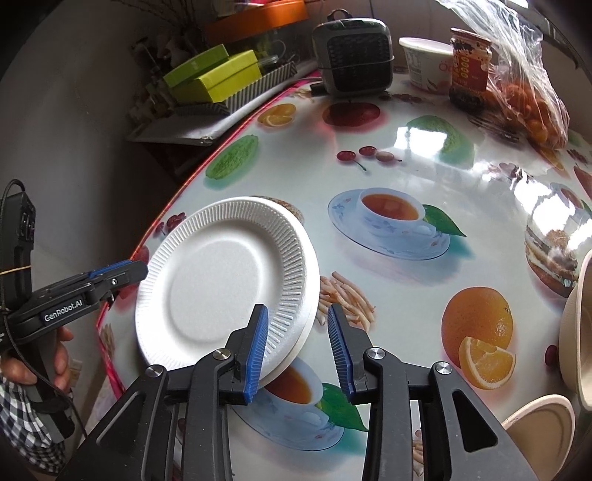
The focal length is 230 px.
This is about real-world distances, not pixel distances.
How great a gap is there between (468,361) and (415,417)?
52mm

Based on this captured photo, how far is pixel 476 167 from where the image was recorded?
0.580 feet

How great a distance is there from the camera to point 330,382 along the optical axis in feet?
0.440

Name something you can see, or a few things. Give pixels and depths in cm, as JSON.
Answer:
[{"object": "counter", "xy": [407, 178], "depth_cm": 19.4}]

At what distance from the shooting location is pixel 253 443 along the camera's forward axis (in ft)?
0.400

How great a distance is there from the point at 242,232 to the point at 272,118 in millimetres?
229

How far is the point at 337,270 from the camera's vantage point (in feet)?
0.564

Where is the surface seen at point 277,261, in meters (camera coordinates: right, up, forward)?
(-0.013, -0.007, 0.174)

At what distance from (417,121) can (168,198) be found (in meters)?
1.126

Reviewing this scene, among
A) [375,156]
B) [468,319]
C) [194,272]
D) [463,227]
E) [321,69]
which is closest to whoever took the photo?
[468,319]

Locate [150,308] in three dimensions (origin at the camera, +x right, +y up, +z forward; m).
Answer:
(-0.139, -0.055, 0.181)

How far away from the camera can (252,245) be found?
0.625 ft

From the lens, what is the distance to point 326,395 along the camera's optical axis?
13.0cm

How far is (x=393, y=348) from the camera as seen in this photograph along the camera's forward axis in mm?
133

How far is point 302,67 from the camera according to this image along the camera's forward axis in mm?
460

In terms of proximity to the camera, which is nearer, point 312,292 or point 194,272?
point 312,292

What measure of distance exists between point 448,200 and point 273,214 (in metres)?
0.159

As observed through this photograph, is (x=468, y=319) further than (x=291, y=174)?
No
